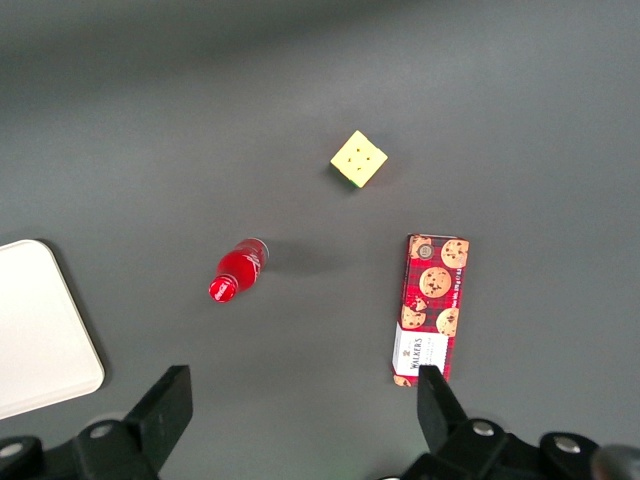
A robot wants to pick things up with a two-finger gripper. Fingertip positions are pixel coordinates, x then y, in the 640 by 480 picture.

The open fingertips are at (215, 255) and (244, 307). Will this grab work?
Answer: Yes

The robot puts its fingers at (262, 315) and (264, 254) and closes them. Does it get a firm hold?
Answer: No

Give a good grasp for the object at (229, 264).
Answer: [[214, 265], [248, 292]]

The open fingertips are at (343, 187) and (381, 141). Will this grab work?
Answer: Yes

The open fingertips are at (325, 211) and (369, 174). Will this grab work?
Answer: No

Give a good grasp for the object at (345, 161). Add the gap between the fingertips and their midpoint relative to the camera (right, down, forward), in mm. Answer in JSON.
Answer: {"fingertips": [[336, 142], [376, 178]], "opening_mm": 77, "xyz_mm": [46, -115, 556]}

